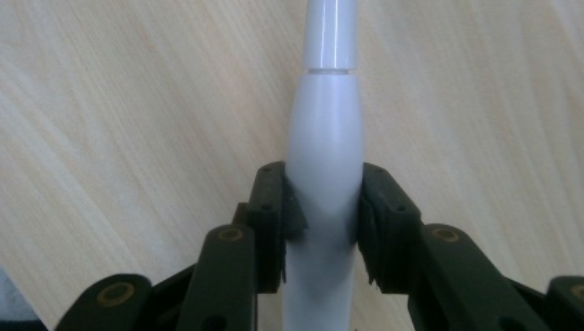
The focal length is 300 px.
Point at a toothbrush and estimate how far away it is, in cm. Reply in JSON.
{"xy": [325, 138], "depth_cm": 8.1}
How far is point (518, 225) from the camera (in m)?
0.144
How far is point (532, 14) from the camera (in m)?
0.129
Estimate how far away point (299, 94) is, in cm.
8.5
